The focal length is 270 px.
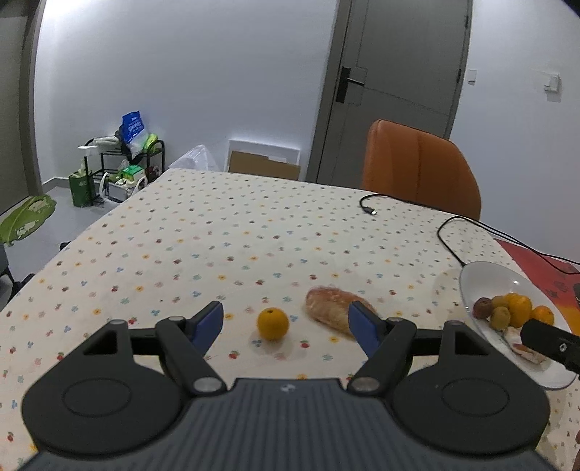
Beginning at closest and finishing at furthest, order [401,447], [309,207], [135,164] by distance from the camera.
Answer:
[401,447], [309,207], [135,164]

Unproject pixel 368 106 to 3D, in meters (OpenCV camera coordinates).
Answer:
(0.499, -0.840, 1.462)

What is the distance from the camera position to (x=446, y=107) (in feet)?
4.55

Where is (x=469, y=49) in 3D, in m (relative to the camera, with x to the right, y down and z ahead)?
(1.199, -1.274, 1.113)

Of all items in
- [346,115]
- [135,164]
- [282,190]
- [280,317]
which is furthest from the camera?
[135,164]

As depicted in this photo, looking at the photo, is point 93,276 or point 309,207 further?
point 309,207

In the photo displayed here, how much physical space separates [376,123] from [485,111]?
1110 mm

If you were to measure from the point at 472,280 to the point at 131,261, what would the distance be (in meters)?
0.39

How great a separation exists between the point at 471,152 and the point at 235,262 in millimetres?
1584

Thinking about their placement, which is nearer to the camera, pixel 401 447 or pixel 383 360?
pixel 401 447

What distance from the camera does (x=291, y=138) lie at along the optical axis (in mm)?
1621

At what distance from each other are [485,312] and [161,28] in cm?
210.8

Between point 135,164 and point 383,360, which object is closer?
point 383,360

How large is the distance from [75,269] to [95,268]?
0.03m

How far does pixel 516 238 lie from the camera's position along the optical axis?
86.4cm

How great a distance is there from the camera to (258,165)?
1.66m

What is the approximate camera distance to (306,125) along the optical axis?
1.57m

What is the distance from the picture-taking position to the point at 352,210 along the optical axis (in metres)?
0.45

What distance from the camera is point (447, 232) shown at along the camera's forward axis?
0.45 meters

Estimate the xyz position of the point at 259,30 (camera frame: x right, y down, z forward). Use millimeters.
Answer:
(-173, -1292, 1261)

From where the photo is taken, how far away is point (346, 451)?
0.04 m

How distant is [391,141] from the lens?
599mm

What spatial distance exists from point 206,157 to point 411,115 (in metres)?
1.32
